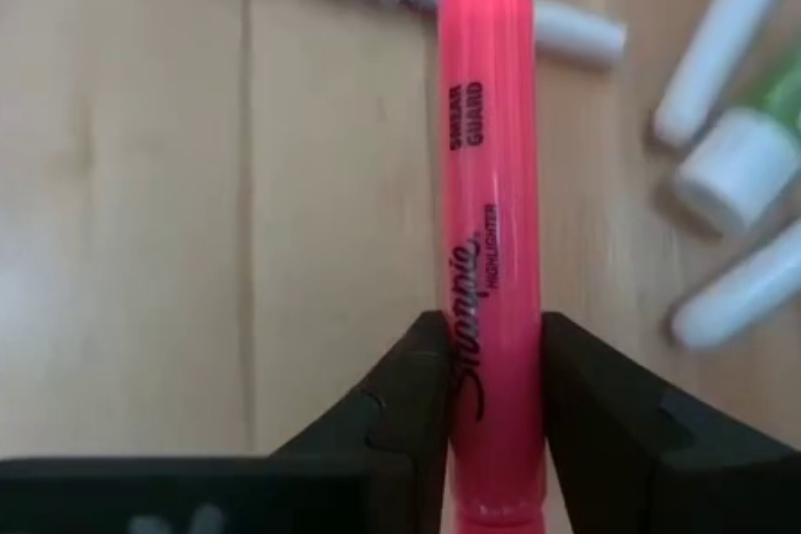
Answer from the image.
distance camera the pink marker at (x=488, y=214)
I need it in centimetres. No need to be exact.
10 cm
